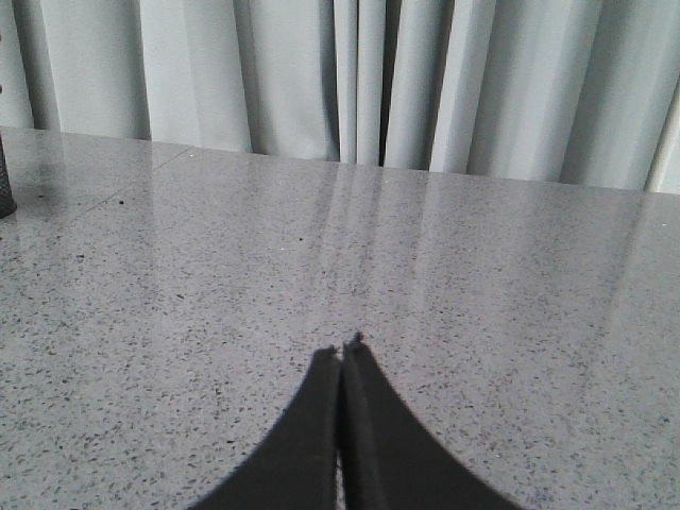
Distance, point [593, 420] to point [465, 94]? Answer in cm. 47.2 cm.
which is deeper point [293, 47] or point [55, 176] Point [293, 47].
Depth-wise, how much farther is point [20, 60] than point [593, 420]? Answer in cm. 41.2 cm.
